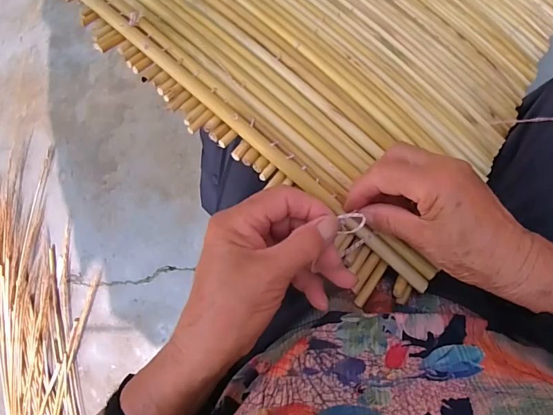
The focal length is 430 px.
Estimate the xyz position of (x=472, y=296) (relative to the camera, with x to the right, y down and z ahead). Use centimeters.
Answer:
(15.7, 7.1, 31.3)

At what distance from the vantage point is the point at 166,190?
0.851 meters

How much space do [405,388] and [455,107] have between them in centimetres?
26.6

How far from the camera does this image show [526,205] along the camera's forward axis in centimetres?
29.9

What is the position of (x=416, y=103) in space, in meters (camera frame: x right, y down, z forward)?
(0.120, -0.094, 0.354)

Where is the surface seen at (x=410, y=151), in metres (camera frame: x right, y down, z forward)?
(0.087, -0.038, 0.269)

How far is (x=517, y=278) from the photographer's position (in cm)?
22.6

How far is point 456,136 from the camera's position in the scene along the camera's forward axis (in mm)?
357

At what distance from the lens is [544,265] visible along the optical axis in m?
0.224

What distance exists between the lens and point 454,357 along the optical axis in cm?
24.2

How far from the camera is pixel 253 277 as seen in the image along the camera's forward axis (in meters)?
0.228

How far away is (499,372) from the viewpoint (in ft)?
0.735

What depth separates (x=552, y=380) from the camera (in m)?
0.206
